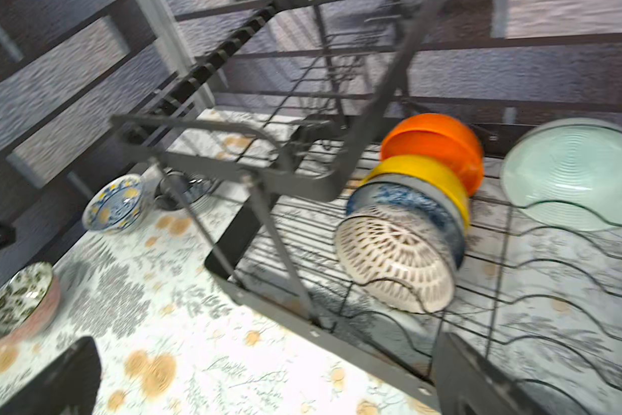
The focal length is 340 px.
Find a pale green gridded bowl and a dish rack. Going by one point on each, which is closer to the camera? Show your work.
Pale green gridded bowl: pixel (586, 163), depth ≈ 32.4 cm
Dish rack: pixel (599, 318), depth ≈ 28.7 cm
Comparison: 28.7 < 32.4
Answer: dish rack
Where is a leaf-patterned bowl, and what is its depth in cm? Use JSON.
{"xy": [120, 199], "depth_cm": 64.0}
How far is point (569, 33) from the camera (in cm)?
38.7
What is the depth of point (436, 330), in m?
0.324
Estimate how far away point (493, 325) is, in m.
0.309
